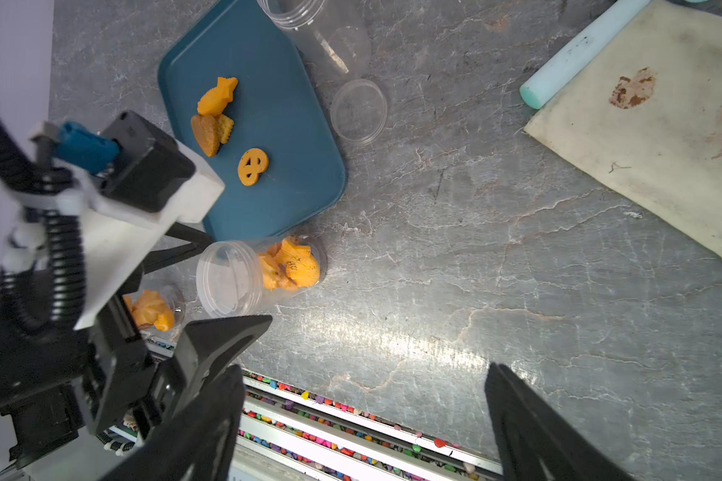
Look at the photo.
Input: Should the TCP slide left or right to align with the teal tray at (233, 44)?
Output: Pretty sure it's left.
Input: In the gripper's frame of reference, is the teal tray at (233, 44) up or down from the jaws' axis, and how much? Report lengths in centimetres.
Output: Shift 12.2 cm up.
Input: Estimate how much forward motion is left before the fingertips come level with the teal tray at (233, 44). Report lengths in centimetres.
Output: 38.3 cm forward.
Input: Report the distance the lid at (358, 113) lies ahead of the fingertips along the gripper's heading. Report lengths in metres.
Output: The lid at (358, 113): 0.279 m.
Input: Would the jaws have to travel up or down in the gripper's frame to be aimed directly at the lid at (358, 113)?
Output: You'd move up.
